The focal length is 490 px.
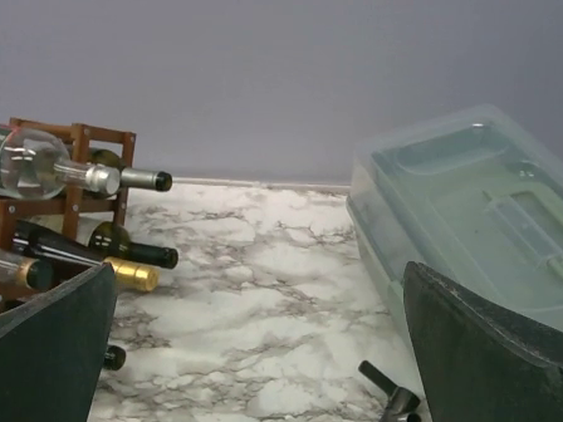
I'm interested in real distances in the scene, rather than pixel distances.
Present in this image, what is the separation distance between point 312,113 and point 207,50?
0.19m

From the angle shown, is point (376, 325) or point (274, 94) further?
point (274, 94)

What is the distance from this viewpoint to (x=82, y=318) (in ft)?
0.41

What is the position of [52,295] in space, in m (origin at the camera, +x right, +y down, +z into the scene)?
(-0.055, 0.020, 0.117)

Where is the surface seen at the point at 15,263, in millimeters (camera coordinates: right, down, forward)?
(-279, 55, 510)

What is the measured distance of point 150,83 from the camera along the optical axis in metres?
0.80

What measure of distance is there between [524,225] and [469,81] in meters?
0.30

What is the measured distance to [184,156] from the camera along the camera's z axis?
0.90 meters

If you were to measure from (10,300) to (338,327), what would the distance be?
41.3 centimetres

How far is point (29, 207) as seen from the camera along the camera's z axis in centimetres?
60.1

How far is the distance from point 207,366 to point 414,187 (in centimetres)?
34.9

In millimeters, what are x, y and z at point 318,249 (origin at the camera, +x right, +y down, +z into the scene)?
(57, 59, 761)

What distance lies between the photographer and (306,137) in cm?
81.7

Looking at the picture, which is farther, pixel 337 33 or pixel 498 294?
pixel 337 33

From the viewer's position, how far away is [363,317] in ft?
2.17

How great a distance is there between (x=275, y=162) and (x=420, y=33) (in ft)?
1.07

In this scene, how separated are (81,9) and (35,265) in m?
0.43

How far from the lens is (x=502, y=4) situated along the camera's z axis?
0.61m

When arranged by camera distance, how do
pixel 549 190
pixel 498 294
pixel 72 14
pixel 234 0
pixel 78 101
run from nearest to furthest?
pixel 498 294
pixel 549 190
pixel 234 0
pixel 72 14
pixel 78 101

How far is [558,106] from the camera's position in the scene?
0.69 meters

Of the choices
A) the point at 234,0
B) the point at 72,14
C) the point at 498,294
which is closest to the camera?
the point at 498,294

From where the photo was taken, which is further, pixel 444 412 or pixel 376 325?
pixel 376 325

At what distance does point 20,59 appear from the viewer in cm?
82.2
